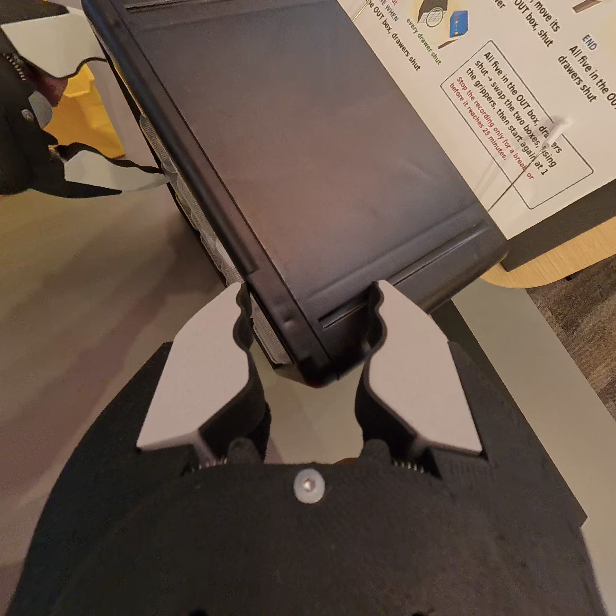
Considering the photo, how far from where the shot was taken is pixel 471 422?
0.214 feet

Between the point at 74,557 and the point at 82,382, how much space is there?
1.060ft

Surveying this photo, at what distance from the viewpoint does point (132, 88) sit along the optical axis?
0.472 ft

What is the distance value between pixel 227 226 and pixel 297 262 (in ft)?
0.131

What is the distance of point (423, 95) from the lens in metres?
0.220

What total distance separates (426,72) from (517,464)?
286 mm

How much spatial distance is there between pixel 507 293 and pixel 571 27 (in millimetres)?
341

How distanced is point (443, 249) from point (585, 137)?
148 millimetres

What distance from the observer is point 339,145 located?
15.8 centimetres

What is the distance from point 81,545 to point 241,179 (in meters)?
0.145

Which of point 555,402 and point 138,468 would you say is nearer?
point 138,468

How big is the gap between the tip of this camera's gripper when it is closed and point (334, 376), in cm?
4.8

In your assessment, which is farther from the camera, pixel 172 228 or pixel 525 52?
pixel 172 228

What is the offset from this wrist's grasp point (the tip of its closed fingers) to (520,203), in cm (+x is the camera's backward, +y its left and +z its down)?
(-6.3, -16.9, -7.3)

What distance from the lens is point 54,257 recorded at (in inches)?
12.11

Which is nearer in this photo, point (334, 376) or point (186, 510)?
point (186, 510)

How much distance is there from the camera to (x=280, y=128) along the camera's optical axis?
0.152 metres

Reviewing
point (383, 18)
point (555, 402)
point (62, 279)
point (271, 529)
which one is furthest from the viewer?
point (555, 402)

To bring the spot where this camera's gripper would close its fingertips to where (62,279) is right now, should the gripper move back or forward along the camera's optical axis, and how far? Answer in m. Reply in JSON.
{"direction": "forward", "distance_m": 0.161}

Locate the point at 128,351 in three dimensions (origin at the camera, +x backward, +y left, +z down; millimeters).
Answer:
(-302, 210, 50)

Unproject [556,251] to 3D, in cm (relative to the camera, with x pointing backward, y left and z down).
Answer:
(-20.4, -19.6, -4.5)

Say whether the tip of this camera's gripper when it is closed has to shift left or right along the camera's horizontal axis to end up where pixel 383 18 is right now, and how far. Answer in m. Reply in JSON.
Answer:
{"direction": "right", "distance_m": 0.065}

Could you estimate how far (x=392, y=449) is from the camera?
68 millimetres

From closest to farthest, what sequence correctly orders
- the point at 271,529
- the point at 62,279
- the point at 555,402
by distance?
the point at 271,529 < the point at 62,279 < the point at 555,402

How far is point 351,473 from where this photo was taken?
2.02 inches

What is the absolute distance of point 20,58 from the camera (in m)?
0.166

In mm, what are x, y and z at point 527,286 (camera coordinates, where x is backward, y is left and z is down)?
(-216, -184, -18)
